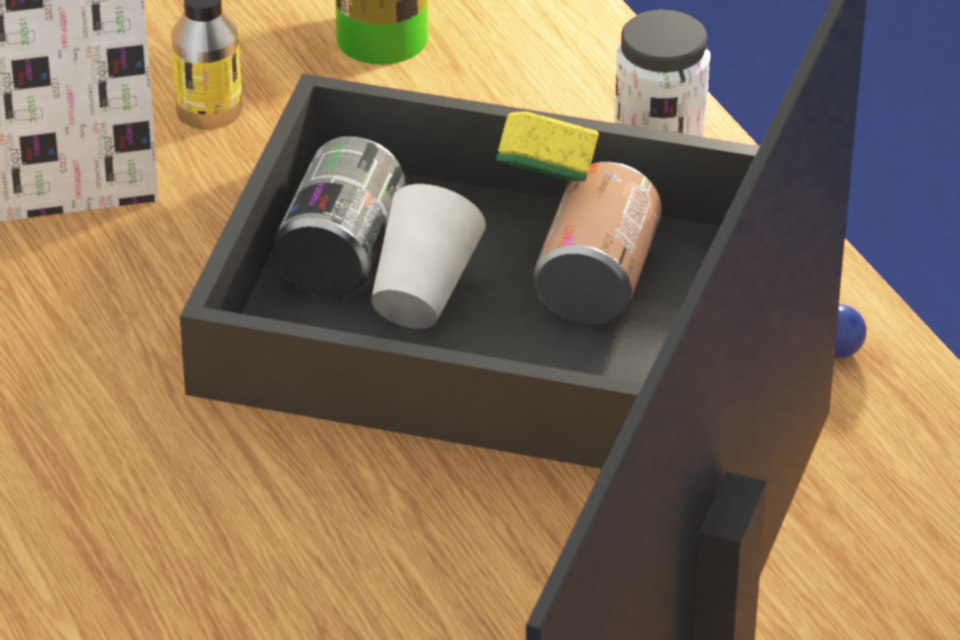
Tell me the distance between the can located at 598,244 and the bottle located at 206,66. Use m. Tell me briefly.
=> 0.38m
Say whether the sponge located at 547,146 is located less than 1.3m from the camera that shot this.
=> No
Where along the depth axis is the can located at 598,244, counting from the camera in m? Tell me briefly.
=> Depth: 2.52m.
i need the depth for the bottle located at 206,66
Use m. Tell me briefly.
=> Around 2.71m.
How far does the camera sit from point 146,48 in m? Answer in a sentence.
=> The depth is 2.58m.
